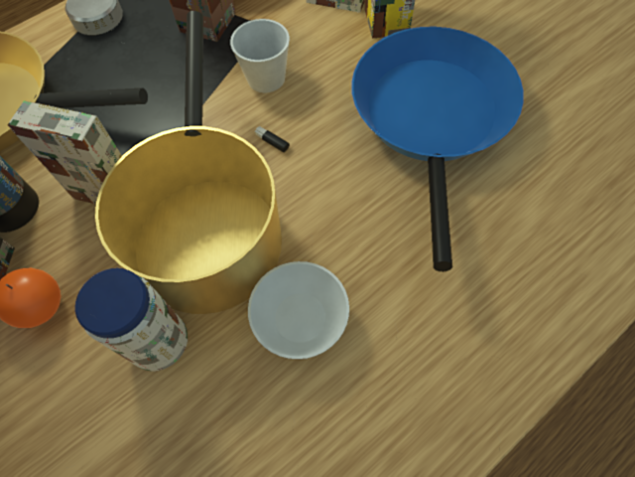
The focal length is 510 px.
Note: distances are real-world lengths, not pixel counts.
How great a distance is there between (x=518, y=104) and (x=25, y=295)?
0.671 m

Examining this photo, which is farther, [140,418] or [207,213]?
[207,213]

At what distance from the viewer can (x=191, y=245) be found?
66.2 cm

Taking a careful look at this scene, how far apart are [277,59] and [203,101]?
0.139 meters

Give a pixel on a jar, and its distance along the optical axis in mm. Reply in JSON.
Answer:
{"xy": [131, 319], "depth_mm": 467}

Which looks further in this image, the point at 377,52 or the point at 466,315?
the point at 377,52

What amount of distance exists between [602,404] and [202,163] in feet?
3.384

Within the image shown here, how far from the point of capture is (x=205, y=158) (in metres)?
0.659

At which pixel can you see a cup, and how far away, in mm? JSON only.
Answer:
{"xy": [262, 46], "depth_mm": 776}

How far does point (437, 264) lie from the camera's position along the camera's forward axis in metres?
0.571

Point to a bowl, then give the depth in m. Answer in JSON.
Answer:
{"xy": [298, 310], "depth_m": 0.619}

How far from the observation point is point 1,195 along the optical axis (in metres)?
0.631

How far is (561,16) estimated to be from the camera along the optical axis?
2.735 feet

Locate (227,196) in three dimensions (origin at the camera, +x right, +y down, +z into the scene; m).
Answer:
(-0.123, -0.058, 0.694)

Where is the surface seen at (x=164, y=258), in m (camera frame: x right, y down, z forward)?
(-0.198, 0.026, 0.655)

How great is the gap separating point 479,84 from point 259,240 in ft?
1.471

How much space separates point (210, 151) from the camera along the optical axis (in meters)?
0.646

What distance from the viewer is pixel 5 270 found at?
65.5cm

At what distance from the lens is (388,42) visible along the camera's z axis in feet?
2.512
